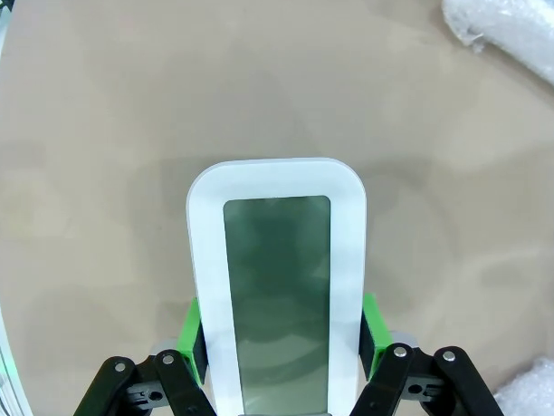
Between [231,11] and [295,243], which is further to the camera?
[231,11]

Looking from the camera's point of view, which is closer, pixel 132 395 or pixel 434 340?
pixel 132 395

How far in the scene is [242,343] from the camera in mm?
120

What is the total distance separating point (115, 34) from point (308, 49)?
0.348 ft

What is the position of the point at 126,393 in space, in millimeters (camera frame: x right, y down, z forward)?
(-48, 58, 85)

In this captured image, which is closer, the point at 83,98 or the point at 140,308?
the point at 83,98

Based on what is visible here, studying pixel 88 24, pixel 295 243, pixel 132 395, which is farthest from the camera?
pixel 88 24

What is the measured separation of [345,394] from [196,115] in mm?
150

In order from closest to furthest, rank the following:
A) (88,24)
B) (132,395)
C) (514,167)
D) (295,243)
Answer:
(132,395) < (295,243) < (88,24) < (514,167)

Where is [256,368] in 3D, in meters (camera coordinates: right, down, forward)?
(-0.008, 0.065, 0.123)

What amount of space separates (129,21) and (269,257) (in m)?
0.15

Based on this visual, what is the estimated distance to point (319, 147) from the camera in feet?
0.54

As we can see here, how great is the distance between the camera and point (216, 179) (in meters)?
0.11

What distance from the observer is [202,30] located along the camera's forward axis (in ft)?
0.50

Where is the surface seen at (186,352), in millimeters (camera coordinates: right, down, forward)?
(-31, 49, 103)

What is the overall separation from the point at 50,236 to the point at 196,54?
0.441ft

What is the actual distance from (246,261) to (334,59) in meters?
0.11

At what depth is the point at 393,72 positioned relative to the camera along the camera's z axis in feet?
0.53

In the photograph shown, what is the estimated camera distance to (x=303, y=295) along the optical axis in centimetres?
11.9

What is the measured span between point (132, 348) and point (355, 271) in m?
0.15

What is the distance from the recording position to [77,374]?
18.1cm

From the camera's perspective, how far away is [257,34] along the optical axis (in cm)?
15.4

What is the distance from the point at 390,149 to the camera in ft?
0.55
